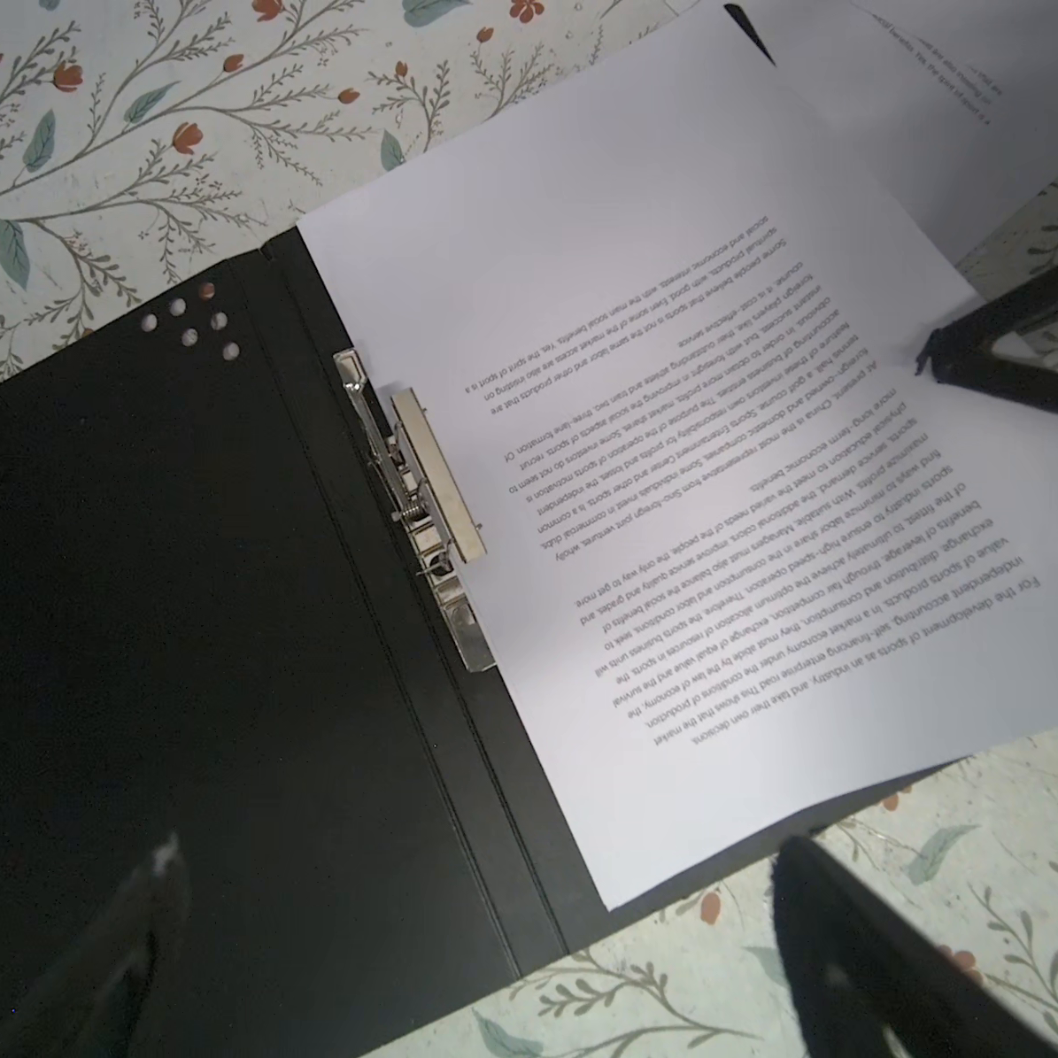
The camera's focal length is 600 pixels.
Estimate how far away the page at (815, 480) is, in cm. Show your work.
Physical size ≈ 30.6 cm
Edge pixels: (623, 52), (942, 761)
Size in the image = sqrt((942 - 623)^2 + (761 - 52)^2) = 777 px
Distance = focal length * physical size / size in the image = 600 * 30.6 / 777 = 23.6 cm
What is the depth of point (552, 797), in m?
0.233
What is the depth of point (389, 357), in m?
0.259
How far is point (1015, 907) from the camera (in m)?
0.217
